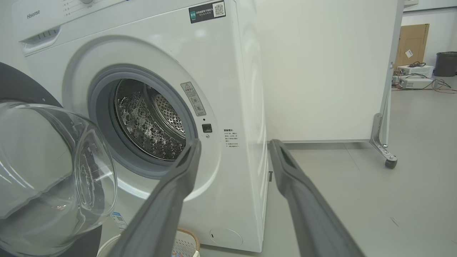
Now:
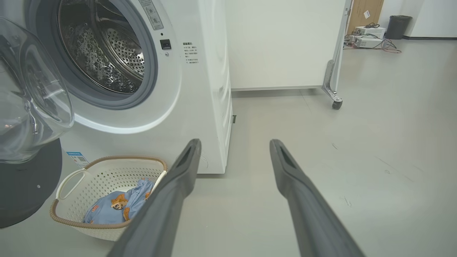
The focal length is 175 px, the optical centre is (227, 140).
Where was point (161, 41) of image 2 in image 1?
[203, 125]
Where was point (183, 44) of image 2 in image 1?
[224, 130]
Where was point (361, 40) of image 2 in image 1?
[407, 81]
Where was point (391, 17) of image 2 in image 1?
[438, 54]
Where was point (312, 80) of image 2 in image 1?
[358, 134]
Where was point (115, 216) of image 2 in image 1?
out of view
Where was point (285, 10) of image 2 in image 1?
[322, 68]
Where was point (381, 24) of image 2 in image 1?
[428, 62]
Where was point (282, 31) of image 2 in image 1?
[320, 87]
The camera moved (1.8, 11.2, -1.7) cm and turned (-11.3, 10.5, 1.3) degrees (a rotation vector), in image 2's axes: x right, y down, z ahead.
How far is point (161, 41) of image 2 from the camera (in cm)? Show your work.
In image 1: (203, 125)
Lens distortion: small
Without the rotation = (203, 125) rotated by (11.3, -10.5, -1.3) degrees = (167, 89)
Parallax in y = 89 - 41 = 48 px
Pixels from centre = 89 - 140 = -51 px
Depth = (focal length * move down - pixels from centre * move ahead) / parallax = (175 * 11.2 - (-51) * (-1.7)) / 48 = (1960 - 86.7) / 48 = 1873.3 / 48 = 39.0 cm
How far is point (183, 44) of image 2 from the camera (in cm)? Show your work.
In image 1: (224, 130)
Lens distortion: small
Without the rotation = (224, 130) rotated by (11.3, -10.5, -1.3) degrees = (190, 94)
Parallax in y = 94 - 44 = 50 px
Pixels from centre = 94 - 140 = -46 px
Depth = (focal length * move down - pixels from centre * move ahead) / parallax = (175 * 11.2 - (-46) * (-1.7)) / 50 = (1960 - 78.2) / 50 = 1881.8 / 50 = 37.6 cm
